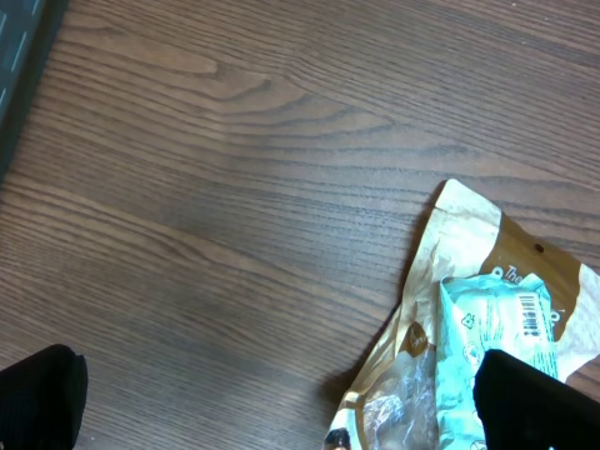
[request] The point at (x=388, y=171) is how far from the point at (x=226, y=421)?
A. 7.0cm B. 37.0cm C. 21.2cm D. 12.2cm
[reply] C.
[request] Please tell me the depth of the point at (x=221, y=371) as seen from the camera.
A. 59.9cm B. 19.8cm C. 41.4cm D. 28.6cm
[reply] D.
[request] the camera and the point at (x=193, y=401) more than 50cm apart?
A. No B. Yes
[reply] A.
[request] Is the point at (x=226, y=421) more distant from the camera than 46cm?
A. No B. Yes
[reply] A.
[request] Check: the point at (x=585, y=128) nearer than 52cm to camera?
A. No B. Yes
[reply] B.
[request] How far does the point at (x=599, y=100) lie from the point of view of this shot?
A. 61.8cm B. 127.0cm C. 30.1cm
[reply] C.
